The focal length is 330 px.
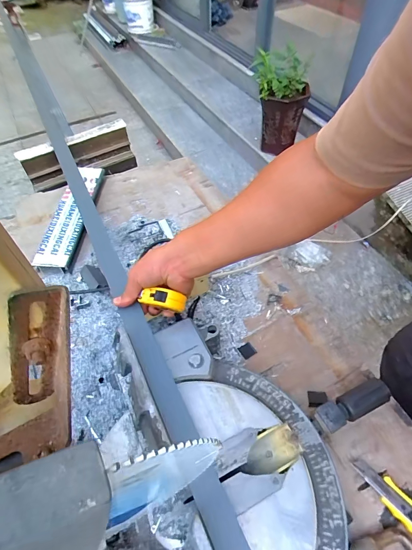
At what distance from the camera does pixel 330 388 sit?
1.837 ft

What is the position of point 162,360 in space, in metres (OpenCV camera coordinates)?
(-0.069, 0.133, 0.514)

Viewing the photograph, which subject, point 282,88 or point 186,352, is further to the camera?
point 282,88

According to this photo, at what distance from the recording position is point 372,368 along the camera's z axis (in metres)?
1.34

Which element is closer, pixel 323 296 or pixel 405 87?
pixel 405 87

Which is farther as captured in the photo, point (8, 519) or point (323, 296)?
point (323, 296)

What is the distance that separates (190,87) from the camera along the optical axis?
251.9cm

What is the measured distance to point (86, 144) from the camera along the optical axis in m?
0.95

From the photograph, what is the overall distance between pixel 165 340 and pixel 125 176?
58.2 cm

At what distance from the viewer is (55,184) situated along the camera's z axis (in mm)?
958

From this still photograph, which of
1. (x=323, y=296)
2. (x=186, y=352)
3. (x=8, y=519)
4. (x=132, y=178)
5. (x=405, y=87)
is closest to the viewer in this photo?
(x=8, y=519)

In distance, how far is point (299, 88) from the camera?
152.9cm

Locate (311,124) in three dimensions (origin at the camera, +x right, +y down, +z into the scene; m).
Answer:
(0.555, -0.793, 1.730)

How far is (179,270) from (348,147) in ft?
0.91

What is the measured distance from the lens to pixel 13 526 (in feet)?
0.33

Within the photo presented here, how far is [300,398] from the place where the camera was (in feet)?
1.81

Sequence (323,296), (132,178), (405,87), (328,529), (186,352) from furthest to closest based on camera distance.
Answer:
(323,296) > (132,178) > (186,352) > (328,529) > (405,87)

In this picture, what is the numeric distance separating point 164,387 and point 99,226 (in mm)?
431

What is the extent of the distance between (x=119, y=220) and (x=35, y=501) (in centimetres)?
76.4

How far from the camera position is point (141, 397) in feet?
1.39

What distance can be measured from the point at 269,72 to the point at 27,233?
126.6 centimetres

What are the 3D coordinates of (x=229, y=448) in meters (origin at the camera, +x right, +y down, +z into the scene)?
(0.031, 0.233, 0.442)

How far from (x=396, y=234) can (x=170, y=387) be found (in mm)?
1423
